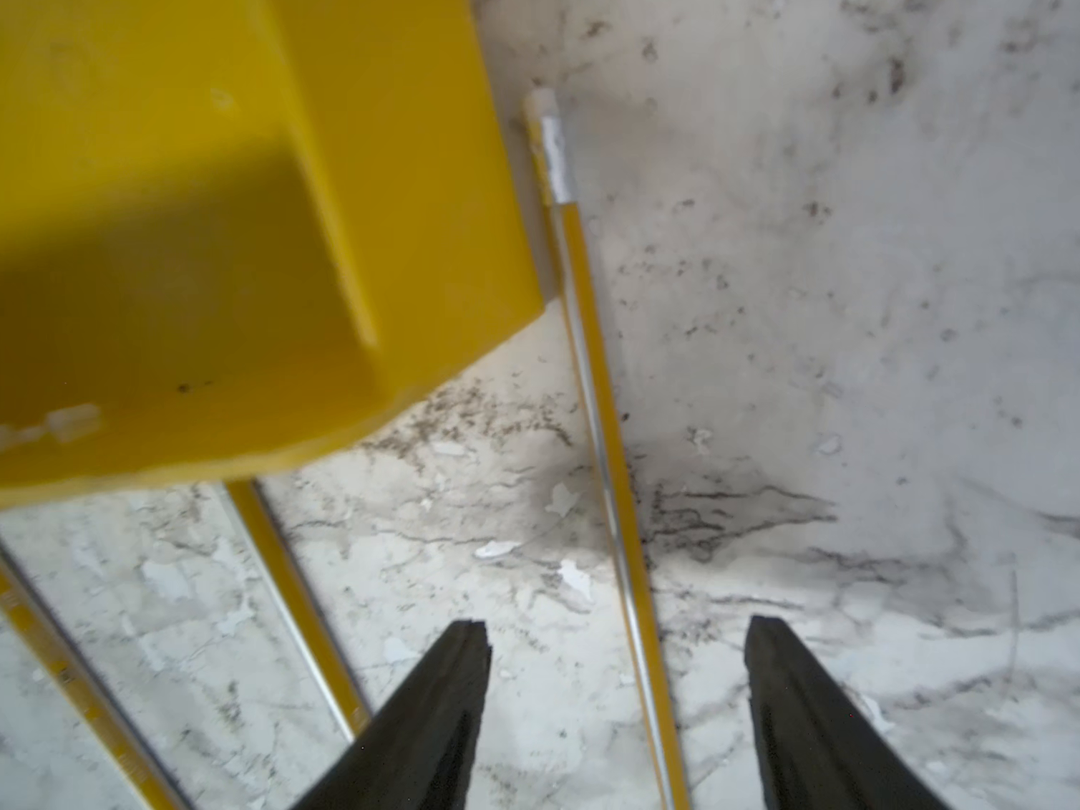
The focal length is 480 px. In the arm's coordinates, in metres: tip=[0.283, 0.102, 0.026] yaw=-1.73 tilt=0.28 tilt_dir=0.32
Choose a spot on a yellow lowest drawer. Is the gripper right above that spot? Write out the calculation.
Yellow lowest drawer: pixel (220, 247)
Going straight down, the gripper lands at: (618, 583)
Error right in the picture: about -0.091 m
Error up in the picture: about 0.074 m
Picture right, in the arm's axes = (cos(yaw), sin(yaw)) = (cos(-1.73), sin(-1.73)) = (-0.159, -0.987)
Picture up, in the arm's axes = (-sin(yaw), cos(yaw)) = (0.987, -0.159)
Move = error right * picture right + error up * picture up = -0.091 * (-0.159, -0.987) + 0.074 * (0.987, -0.159) = (0.088, 0.078) m
New position = tip + move = (0.283, 0.102) + (0.088, 0.078) = (0.371, 0.180) m
Distance to move = sqrt(0.088^2 + 0.078^2) = 0.118 m
Lined up (within 0.02 m)? 0.118 >= 0.02, so no
